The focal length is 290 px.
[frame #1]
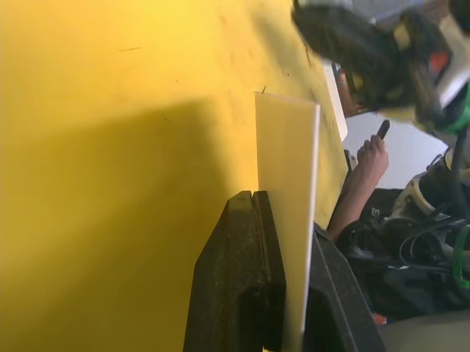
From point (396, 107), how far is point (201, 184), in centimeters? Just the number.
15.7

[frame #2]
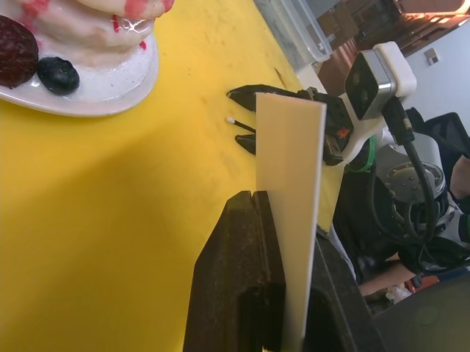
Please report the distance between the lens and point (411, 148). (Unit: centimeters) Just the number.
20.7

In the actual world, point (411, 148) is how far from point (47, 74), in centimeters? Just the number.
22.2

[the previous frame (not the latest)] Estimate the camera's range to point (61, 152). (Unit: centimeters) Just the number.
7.4

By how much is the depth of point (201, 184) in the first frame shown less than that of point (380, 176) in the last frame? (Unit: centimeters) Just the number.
17.2

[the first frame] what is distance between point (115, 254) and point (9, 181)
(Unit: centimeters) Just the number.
3.1

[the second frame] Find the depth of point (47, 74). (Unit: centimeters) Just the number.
9.7

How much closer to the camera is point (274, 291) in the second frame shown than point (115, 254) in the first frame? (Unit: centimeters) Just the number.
2.6

